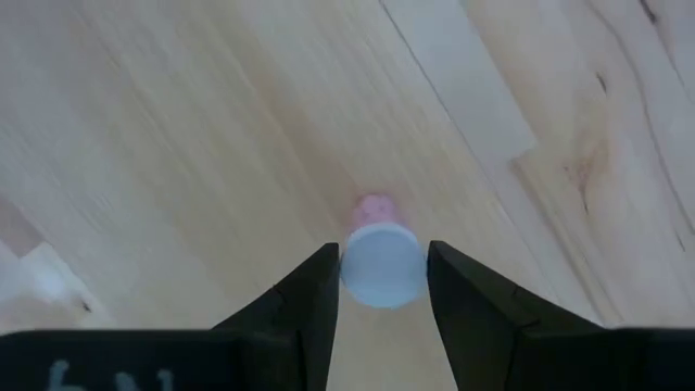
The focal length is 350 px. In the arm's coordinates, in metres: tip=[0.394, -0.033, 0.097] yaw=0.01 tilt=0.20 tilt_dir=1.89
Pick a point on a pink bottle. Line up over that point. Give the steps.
Pink bottle: at (379, 261)
Going straight down, the gripper lands at: (383, 256)
Error right in the image ≈ -0.001 m
Error up in the image ≈ 0.001 m
Image right, in the arm's axes = (cos(yaw), sin(yaw)) = (cos(0.01), sin(0.01)) = (1.000, 0.010)
Image up, in the arm's axes = (-sin(yaw), cos(yaw)) = (-0.010, 1.000)
Move = error right · image right + error up · image up = -0.001 · (1.000, 0.010) + 0.001 · (-0.010, 1.000) = (-0.001, 0.001) m
New position = tip + move = (0.394, -0.033) + (-0.001, 0.001) = (0.393, -0.032) m
Distance to move = √((-0.001)² + 0.001²) = 0.001 m
Already lined up (within 0.02 m)? 0.001 < 0.02, so yes
